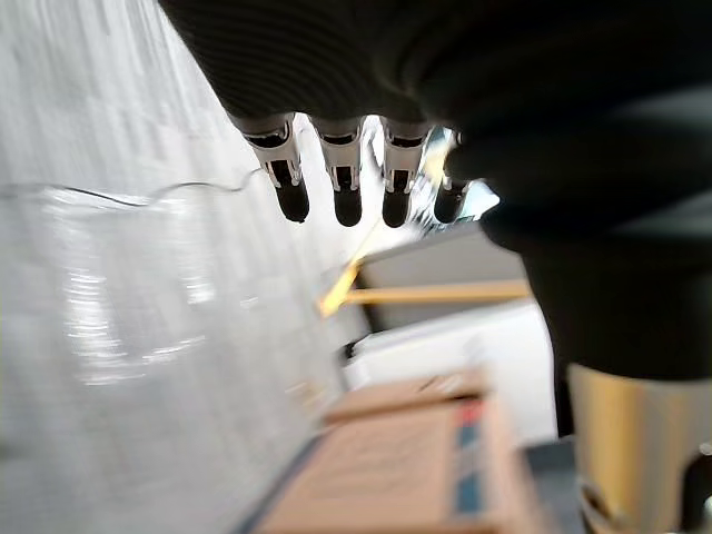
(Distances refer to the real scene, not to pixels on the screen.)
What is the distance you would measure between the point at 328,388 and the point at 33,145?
100.1cm

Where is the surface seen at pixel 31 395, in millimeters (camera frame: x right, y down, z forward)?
(-511, 182, 512)

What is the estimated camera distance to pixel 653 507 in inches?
2.63

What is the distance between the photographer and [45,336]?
1.816ft

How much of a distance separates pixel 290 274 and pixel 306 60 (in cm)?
118.0

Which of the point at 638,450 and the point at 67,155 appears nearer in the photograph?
the point at 638,450

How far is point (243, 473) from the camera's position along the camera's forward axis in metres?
0.808

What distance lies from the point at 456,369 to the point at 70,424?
3.305 ft

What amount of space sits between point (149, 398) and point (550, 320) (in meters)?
0.793

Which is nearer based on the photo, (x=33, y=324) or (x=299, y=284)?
(x=33, y=324)

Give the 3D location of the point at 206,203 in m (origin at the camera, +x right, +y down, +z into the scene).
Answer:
(-0.447, -0.205, 0.945)

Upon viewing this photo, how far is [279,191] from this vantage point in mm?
148

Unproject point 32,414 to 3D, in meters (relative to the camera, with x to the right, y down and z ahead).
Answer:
(-0.502, 0.207, 0.503)

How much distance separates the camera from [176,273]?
2.644 feet

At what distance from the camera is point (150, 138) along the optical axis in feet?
2.773

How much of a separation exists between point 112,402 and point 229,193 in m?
0.652

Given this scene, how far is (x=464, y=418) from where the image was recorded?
89.1 cm

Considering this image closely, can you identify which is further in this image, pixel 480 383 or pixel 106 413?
pixel 480 383

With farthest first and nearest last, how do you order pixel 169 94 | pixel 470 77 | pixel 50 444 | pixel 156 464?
pixel 169 94, pixel 156 464, pixel 50 444, pixel 470 77

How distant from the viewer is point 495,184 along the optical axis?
62mm

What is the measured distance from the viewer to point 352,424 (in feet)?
3.513

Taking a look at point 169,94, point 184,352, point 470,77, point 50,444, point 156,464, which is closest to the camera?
point 470,77

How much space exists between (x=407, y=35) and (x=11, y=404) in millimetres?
718
